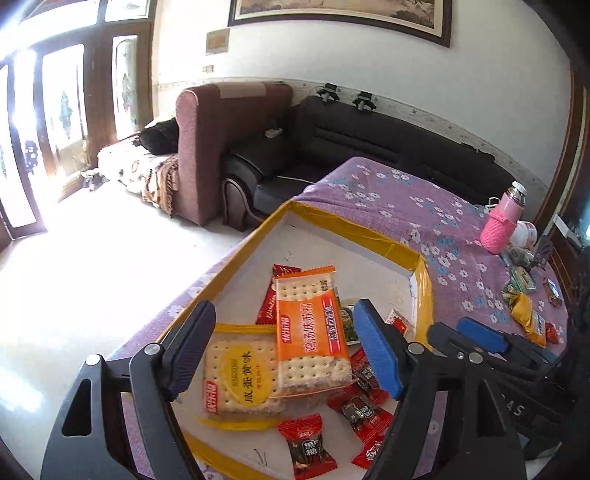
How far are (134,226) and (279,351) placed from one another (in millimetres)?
1691

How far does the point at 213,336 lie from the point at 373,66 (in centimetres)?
183.6

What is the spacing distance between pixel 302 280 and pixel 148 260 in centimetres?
130.9

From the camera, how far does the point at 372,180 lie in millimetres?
562

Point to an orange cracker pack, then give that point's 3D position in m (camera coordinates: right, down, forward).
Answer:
(313, 329), at (0.025, 0.072, 0.179)

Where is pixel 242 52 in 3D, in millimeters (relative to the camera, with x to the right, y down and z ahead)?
(-387, -1755, 1545)

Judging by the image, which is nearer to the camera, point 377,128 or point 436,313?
point 436,313

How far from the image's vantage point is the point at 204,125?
1048mm

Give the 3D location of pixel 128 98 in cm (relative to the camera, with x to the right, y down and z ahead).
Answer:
(-196.3, -181.5, 193.5)

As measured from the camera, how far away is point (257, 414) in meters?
0.144

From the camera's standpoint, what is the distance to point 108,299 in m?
0.972

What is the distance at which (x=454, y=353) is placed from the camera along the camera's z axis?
3.98 inches

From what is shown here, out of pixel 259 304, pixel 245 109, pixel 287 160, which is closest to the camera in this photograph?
pixel 259 304

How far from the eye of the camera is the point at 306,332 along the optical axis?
17.8 centimetres

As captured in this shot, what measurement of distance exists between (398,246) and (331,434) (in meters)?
0.253

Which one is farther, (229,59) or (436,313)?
(229,59)

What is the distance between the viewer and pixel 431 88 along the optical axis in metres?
1.070

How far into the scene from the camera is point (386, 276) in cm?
29.8

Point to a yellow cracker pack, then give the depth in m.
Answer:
[240,380], 0.159 m

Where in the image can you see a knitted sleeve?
(503,220)
